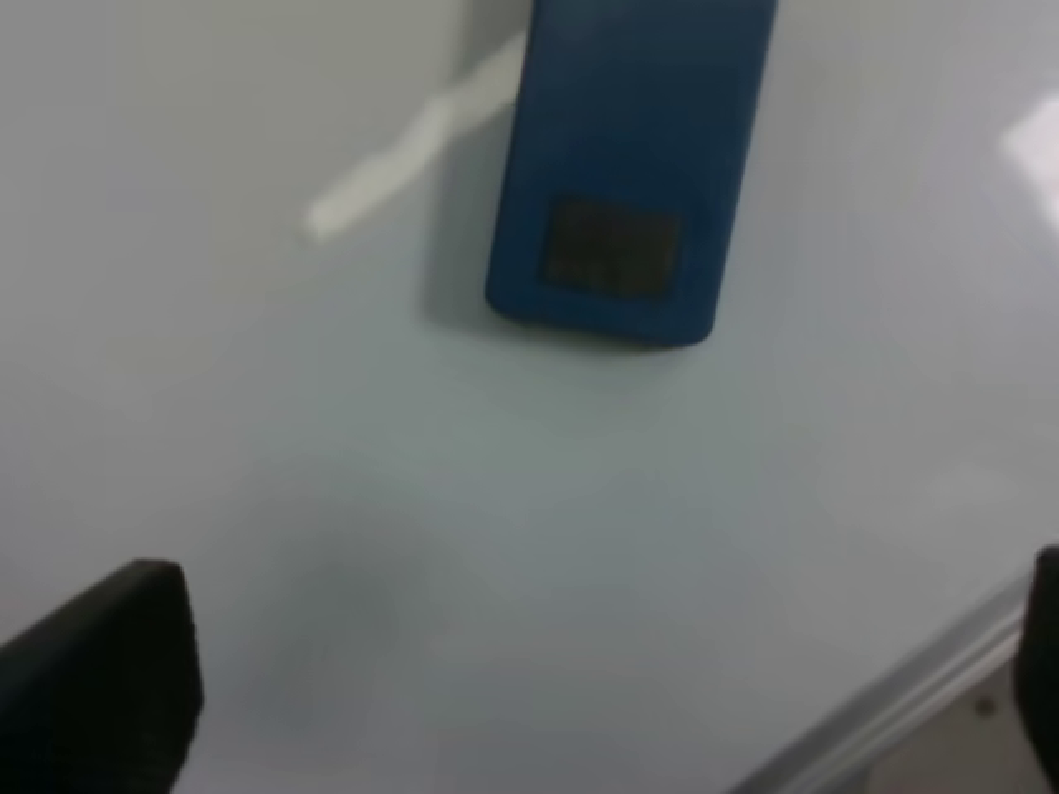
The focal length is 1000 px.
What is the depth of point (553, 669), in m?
0.257
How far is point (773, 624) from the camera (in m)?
0.258
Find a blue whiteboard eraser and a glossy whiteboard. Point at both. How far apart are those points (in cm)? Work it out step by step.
Blue whiteboard eraser: pixel (632, 166), depth ≈ 22.4 cm
Glossy whiteboard: pixel (331, 462), depth ≈ 24.6 cm
Gap across the image ≈ 9.8 cm
Depth gap = 24.6 - 22.4 = 2.2 cm
Distance = √(gap across the image² + depth gap²) = √(9.8² + 2.2²) = 10.0 cm
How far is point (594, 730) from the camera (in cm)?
25.8
